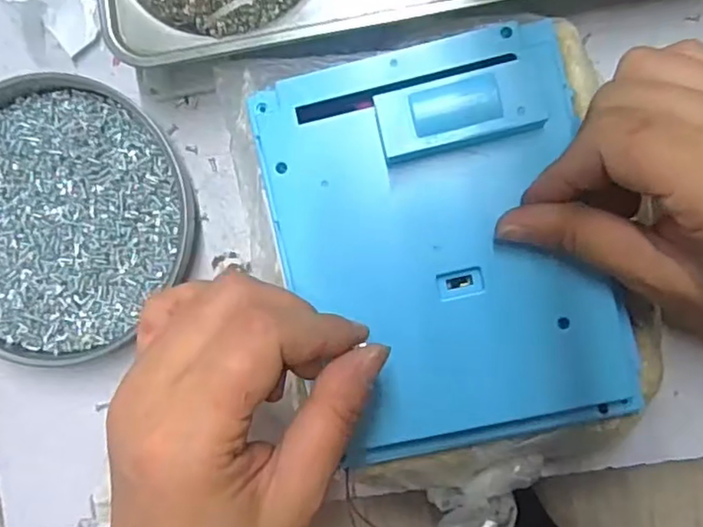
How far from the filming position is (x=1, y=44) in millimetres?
319

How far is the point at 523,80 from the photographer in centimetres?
22.2

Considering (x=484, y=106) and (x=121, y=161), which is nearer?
(x=484, y=106)

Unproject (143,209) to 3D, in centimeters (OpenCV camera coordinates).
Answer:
(-10.4, -2.7, 30.5)

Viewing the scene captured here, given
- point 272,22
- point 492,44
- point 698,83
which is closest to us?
point 698,83

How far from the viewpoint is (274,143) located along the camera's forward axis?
0.245 meters

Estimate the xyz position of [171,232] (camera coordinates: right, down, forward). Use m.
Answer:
(-0.089, -0.016, 0.303)

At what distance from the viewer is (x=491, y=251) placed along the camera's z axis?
0.774ft

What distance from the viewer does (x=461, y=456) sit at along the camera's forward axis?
262mm

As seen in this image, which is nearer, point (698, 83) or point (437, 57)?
point (698, 83)

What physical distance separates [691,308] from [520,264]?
0.193ft

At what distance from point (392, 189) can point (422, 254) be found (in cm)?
2.8

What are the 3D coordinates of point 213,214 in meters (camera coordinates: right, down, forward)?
(-0.070, -0.025, 0.309)

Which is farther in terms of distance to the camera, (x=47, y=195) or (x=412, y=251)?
(x=47, y=195)

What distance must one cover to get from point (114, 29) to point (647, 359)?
0.265 meters

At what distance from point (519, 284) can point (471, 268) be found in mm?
19

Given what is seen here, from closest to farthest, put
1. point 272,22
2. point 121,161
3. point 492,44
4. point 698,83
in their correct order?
point 698,83 → point 492,44 → point 272,22 → point 121,161

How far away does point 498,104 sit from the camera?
0.720ft

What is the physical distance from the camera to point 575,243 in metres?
0.213

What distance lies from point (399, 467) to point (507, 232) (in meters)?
0.112

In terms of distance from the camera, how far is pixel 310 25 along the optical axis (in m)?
0.265

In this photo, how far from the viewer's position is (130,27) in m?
0.268

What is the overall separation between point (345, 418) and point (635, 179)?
0.385 ft
